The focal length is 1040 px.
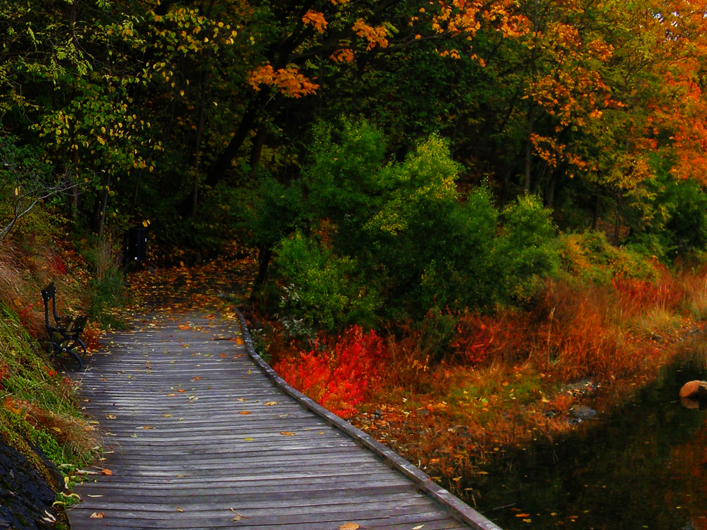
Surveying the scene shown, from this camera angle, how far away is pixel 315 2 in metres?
23.1

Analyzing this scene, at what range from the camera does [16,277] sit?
14329 mm

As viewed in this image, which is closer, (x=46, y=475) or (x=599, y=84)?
(x=46, y=475)

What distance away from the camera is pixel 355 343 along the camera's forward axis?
16119 millimetres

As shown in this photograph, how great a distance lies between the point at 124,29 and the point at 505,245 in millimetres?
7180

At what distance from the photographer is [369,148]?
17.1 metres

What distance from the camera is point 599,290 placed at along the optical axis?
2340 centimetres

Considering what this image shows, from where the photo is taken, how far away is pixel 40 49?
19436mm

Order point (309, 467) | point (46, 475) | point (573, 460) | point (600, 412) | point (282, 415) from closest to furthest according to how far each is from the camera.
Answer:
point (46, 475), point (309, 467), point (282, 415), point (573, 460), point (600, 412)

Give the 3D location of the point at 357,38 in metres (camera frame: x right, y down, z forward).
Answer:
(0.23, -4.91, 23.39)

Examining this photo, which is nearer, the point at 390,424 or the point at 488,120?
the point at 390,424

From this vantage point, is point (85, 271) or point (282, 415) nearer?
point (282, 415)

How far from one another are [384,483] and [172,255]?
1675 centimetres

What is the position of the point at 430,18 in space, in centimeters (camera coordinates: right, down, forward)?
(187, -560, 2427)

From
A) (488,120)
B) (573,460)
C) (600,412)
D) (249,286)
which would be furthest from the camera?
(488,120)

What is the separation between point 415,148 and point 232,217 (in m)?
7.74

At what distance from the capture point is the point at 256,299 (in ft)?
63.0

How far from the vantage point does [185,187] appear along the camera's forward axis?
2604 centimetres

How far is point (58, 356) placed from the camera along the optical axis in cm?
1329

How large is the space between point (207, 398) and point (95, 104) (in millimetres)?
7892

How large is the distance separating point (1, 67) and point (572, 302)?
1113cm

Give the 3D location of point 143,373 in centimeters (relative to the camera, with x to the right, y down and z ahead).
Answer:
(-248, 136, 1350)

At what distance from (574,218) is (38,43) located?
15.7 meters
